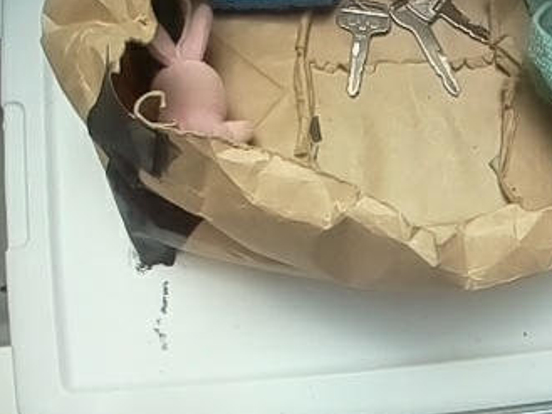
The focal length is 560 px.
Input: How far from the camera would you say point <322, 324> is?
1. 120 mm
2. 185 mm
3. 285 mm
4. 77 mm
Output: 3
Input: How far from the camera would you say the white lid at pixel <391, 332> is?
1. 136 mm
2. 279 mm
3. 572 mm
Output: 2
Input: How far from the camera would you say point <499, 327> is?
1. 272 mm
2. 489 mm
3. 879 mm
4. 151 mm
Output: 1
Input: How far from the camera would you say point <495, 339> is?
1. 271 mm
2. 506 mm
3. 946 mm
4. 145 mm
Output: 1
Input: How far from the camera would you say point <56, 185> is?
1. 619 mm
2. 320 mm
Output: 2
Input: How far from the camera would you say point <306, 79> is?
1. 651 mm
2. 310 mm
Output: 2
